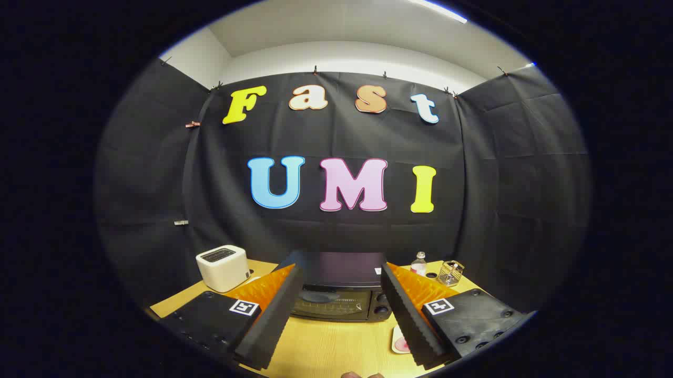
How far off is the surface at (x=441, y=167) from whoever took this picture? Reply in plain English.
The depth of the surface at (x=441, y=167) is 92.4cm.

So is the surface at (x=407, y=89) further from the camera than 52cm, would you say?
Yes

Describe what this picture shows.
A fisheye view shows a two-jawed gripper with orange parts facing a wooden table that holds an oven, a white appliance and a few small items, with colorful letters spelling "Fast UMI" on a black backdrop.

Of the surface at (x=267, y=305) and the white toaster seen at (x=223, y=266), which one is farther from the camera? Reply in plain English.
Between the white toaster seen at (x=223, y=266) and the surface at (x=267, y=305), the greater distance from the camera belongs to the white toaster seen at (x=223, y=266).

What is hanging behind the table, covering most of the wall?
Black cloth

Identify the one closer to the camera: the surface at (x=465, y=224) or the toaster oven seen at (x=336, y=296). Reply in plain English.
Comparing the surface at (x=465, y=224) and the toaster oven seen at (x=336, y=296), the smaller distance from the camera belongs to the toaster oven seen at (x=336, y=296).

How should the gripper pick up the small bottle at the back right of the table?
Grip it gently around its sides and keep it upright.

